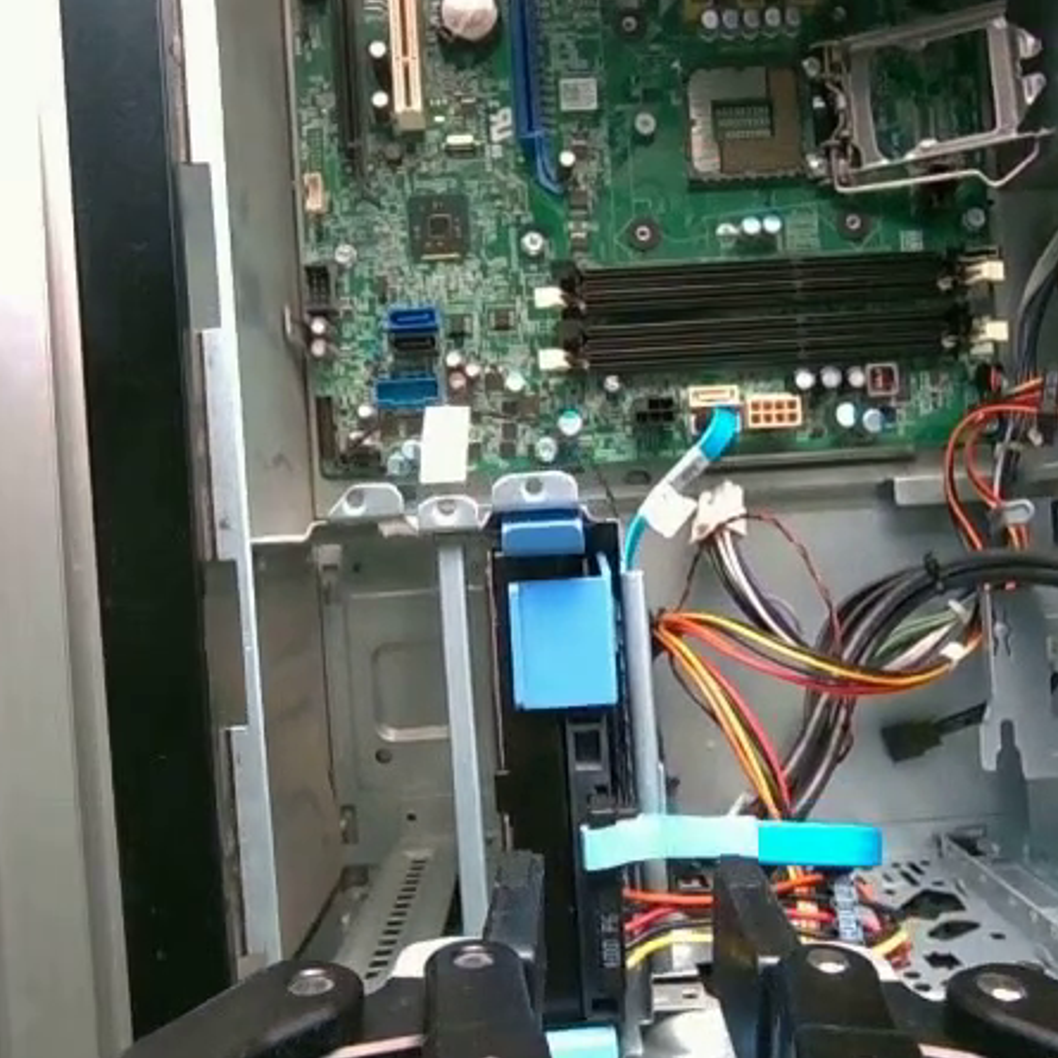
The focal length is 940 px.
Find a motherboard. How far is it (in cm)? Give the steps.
Location: (619, 203)
Edge pixels: (303, 216), (987, 216)
Apparent size = 987 − 303 = 684 px
Physical size ≈ 24.3 cm
Distance from the camera = focal length × physical size / apparent size = 940 × 24.3 / 684 = 33.4 cm
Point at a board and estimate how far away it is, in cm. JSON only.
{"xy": [624, 46], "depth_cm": 33.4}
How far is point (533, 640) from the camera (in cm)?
19.2
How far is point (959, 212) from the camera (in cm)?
33.5
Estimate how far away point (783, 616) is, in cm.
31.6
